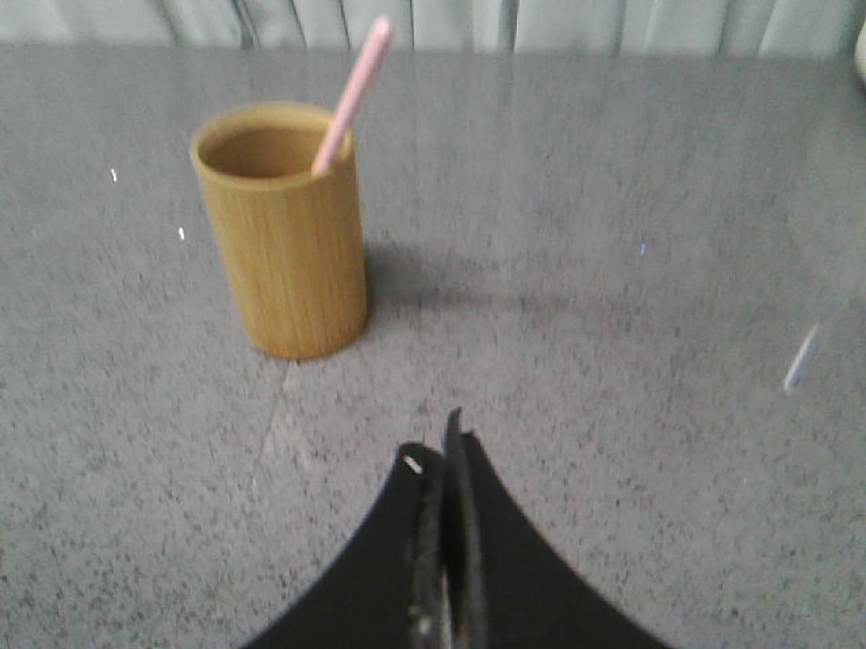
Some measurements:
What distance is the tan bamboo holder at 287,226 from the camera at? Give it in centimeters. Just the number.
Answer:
33.2
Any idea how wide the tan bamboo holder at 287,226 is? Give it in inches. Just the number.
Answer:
3.0
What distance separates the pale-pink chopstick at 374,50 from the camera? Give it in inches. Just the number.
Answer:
10.8
